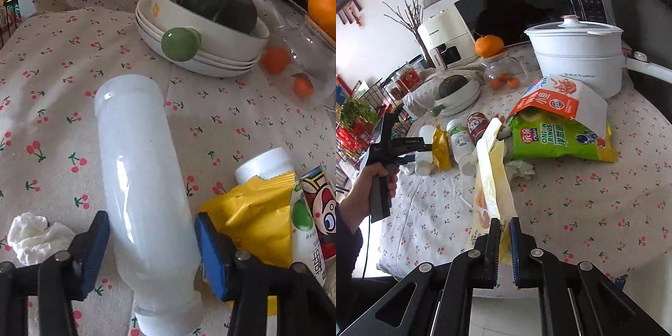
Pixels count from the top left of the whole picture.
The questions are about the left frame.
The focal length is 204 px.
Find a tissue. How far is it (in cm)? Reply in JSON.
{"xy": [35, 239], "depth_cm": 9.3}
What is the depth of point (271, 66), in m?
0.25
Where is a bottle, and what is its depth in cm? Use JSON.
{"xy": [144, 189], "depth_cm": 10.3}
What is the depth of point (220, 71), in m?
0.20
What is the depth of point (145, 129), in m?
0.12
